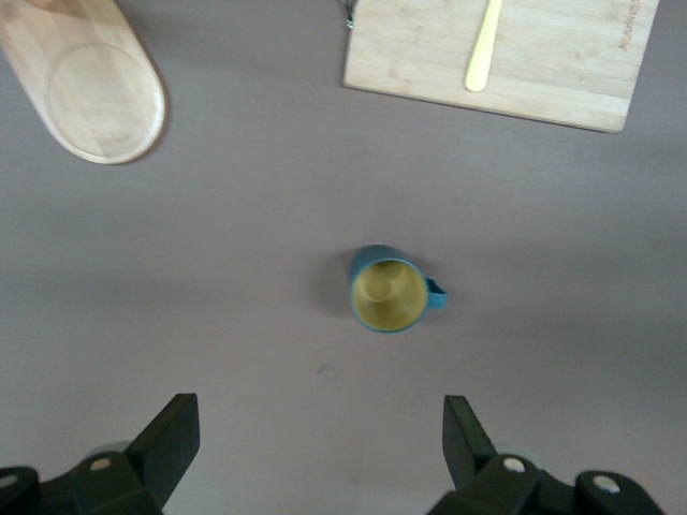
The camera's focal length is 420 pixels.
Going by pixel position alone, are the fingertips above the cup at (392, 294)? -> No.
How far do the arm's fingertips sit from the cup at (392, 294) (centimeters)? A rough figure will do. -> Something like 36 centimeters.
